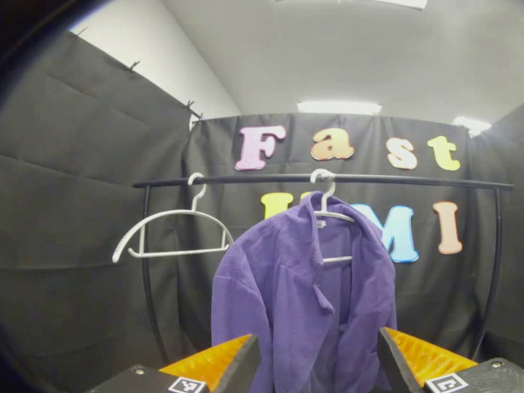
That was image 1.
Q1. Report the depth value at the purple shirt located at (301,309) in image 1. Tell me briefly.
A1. I'd say 32.8 centimetres.

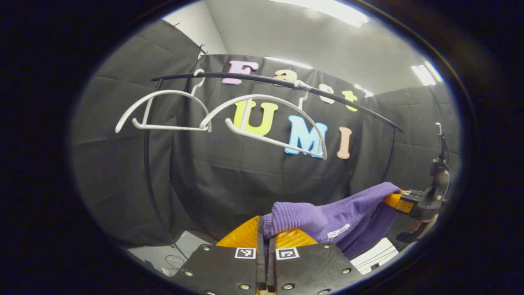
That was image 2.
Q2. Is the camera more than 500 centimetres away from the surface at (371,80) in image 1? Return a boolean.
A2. False

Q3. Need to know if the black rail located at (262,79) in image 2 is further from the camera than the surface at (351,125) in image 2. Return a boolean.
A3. False

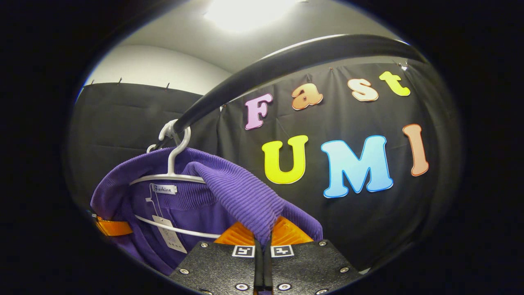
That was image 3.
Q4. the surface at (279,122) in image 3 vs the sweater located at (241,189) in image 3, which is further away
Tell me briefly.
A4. Probably the surface at (279,122) in image 3.

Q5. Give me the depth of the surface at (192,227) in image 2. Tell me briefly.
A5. The surface at (192,227) in image 2 sits about 103.0 centimetres away.

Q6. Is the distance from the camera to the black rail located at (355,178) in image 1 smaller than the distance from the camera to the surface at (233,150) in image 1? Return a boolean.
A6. True

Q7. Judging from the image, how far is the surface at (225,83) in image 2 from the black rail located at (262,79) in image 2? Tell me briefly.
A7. It comes to 90.4 centimetres.

